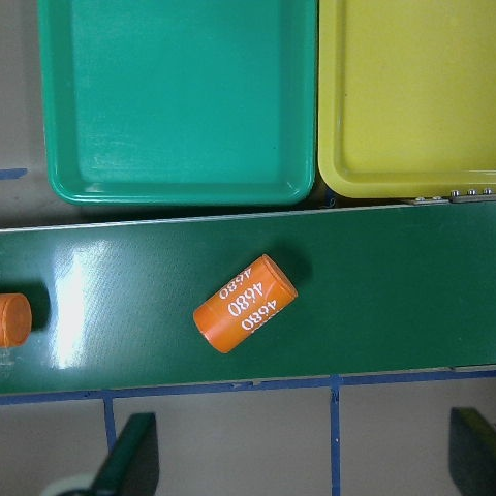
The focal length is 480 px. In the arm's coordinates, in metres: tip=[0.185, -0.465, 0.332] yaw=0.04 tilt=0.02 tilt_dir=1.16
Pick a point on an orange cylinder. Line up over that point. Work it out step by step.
Orange cylinder: at (260, 289)
Spot straight below the gripper: (277, 290)
Error right in the picture ≈ -0.014 m
Error up in the picture ≈ 0.002 m
Picture right, in the arm's axes = (cos(yaw), sin(yaw)) = (cos(0.04), sin(0.04)) = (0.999, 0.040)
Picture up, in the arm's axes = (-sin(yaw), cos(yaw)) = (-0.040, 0.999)
Move = error right * picture right + error up * picture up = -0.014 * (0.999, 0.040) + 0.002 * (-0.040, 0.999) = (-0.014, 0.001) m
New position = tip + move = (0.185, -0.465) + (-0.014, 0.001) = (0.171, -0.464) m
Length of the move = sqrt((-0.014)^2 + 0.001^2) = 0.014 m
Already lined up (within 0.02 m)? 0.014 < 0.02, so yes
